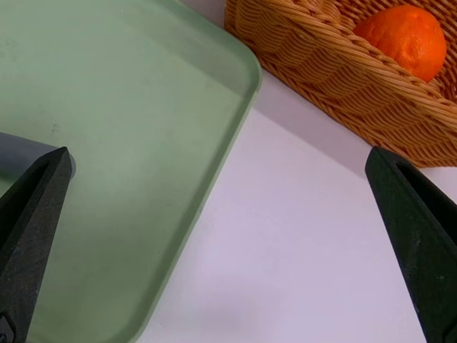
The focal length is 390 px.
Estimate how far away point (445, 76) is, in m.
0.395
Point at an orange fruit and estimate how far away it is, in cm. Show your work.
Position in the image: (402, 32)
Edge pixels: (378, 13), (444, 59)
Size in pixels = √((444 - 378)² + (59 - 13)²) = 80 px
Real size ≈ 6.2 cm
Distance = focal length · real size / size in pixels = 390 · 6.2 / 80 = 30.2 cm
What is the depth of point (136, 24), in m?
0.309
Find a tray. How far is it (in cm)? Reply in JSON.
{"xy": [43, 49], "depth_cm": 27.2}
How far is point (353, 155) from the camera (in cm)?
33.6
